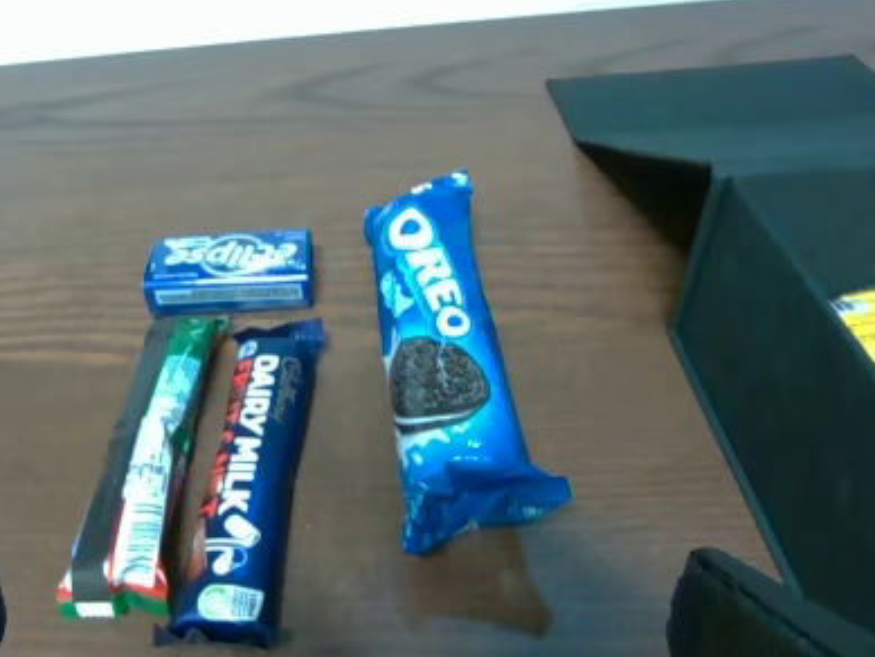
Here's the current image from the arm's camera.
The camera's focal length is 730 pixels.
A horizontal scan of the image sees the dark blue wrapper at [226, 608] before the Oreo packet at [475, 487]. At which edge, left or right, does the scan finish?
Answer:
Right
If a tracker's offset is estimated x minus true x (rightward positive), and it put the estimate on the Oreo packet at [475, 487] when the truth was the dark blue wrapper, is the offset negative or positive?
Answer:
Positive
